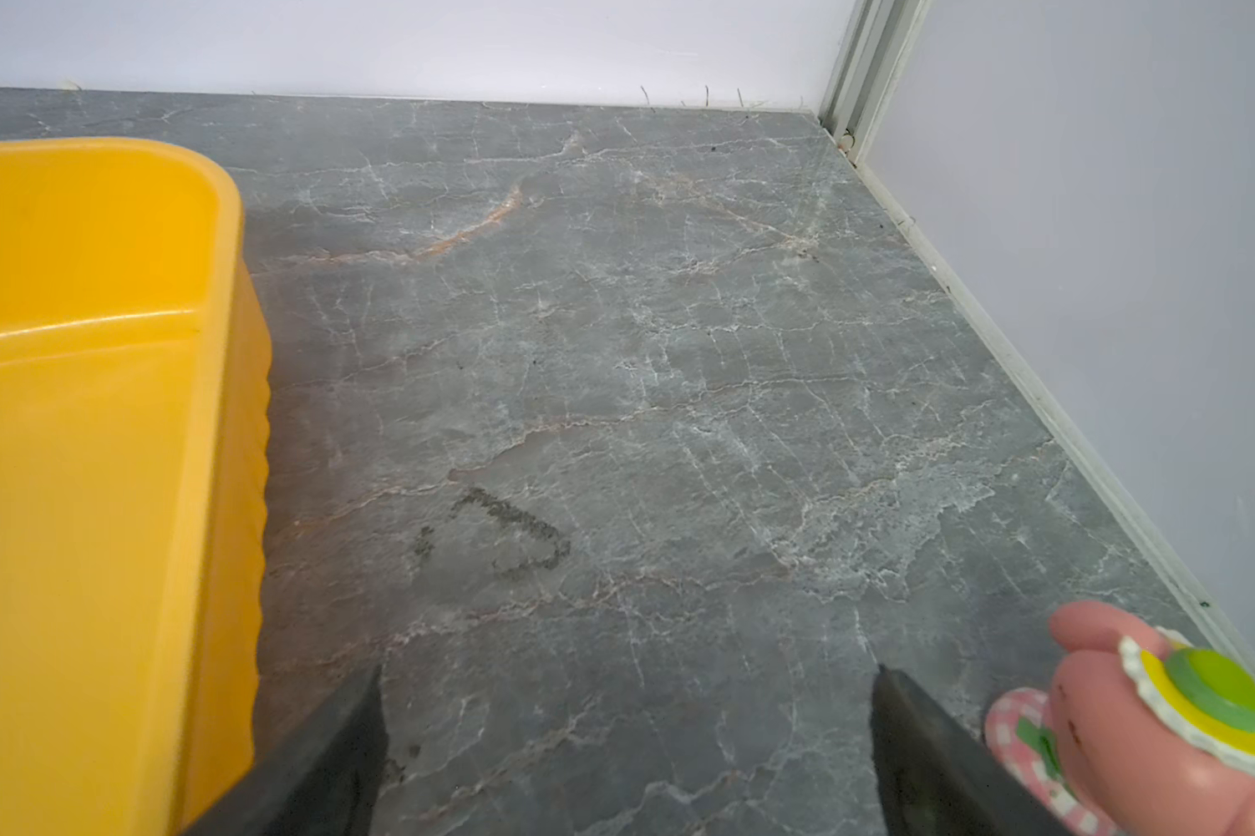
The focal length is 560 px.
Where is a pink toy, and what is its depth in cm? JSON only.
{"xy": [1155, 747], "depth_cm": 11.9}
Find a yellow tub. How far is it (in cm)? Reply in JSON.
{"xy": [46, 351], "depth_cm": 20.4}
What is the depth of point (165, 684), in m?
0.09
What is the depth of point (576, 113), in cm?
37.2
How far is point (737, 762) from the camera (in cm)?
15.2
